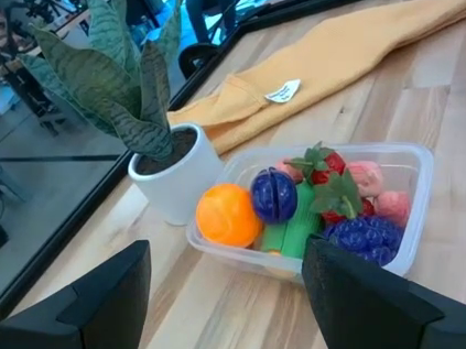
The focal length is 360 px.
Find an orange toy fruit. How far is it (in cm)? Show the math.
Pixel: (229, 226)
Edges: (229, 184), (229, 244)
Size in the image = 244 - 184 = 60 px
Actual size ~ 4.8 cm
Distance from the camera = focal length * actual size / size in the image = 360 * 4.8 / 60 = 28.8 cm
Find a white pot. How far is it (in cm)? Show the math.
Pixel: (173, 188)
Edges: (148, 198), (214, 150)
Size in the image = sqrt((214 - 148)**2 + (198 - 150)**2) = 82 px
Actual size ~ 8.7 cm
Distance from the camera = focal length * actual size / size in the image = 360 * 8.7 / 82 = 38.2 cm
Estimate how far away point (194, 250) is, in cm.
36.9
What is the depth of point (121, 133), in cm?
34.6
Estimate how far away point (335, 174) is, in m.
0.265
